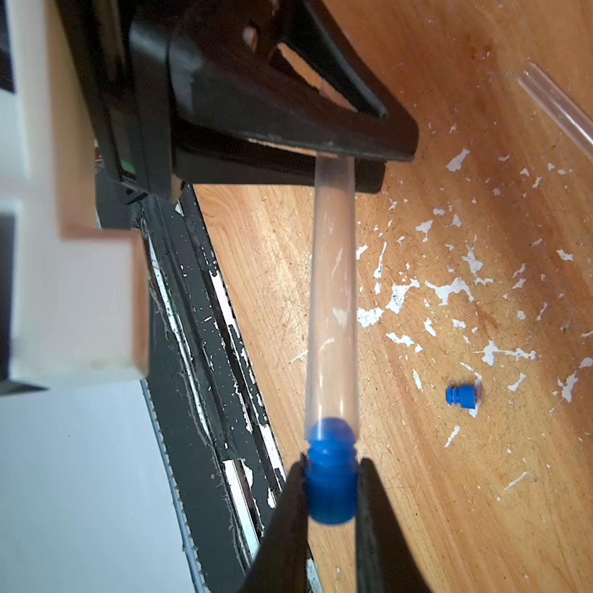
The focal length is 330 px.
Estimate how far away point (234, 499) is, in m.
0.312
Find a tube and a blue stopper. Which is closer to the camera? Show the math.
Tube: pixel (582, 130), depth ≈ 23.8 cm
Blue stopper: pixel (331, 455), depth ≈ 8.6 cm
Depths: 8.6 < 23.8
Closer to the camera: blue stopper
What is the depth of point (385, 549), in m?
0.064
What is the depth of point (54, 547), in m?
0.373
